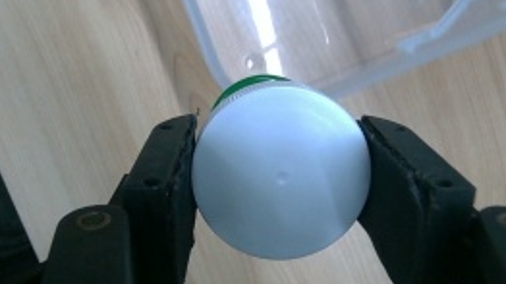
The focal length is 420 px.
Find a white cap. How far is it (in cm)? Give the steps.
Pixel: (282, 153)
Edge pixels: (194, 170), (369, 170)
Size in pixels = 369 - 194 = 175 px
Physical size ≈ 3.8 cm
Depth = focal length * physical size / size in pixels = 420 * 3.8 / 175 = 9.1 cm
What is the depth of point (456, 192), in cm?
7.0
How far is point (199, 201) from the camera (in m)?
0.091
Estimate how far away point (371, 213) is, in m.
0.092
